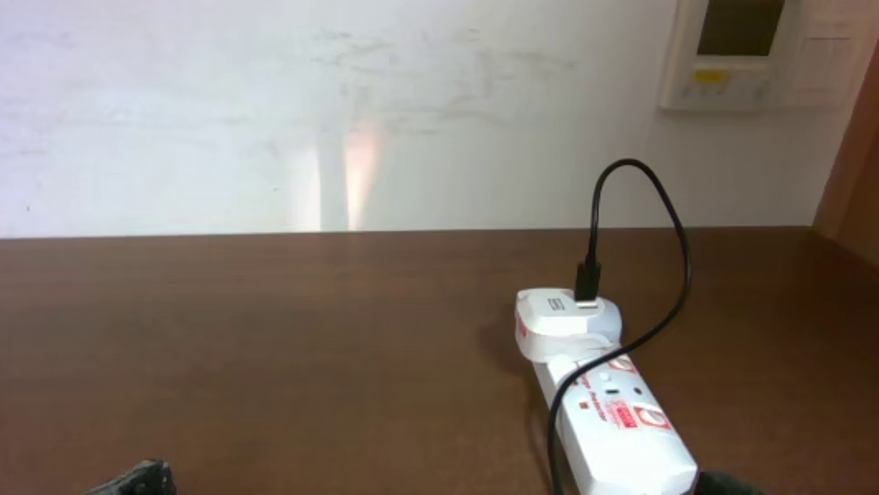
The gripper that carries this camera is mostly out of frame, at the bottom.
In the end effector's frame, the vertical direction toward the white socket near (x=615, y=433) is down.
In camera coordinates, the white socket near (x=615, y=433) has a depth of 0.31m.
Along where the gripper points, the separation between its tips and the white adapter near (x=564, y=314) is 0.26m.
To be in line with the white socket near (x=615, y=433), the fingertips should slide 0.10m right.
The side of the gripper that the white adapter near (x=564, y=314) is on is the right.
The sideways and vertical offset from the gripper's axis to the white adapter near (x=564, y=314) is 0.09m right and 0.09m down.
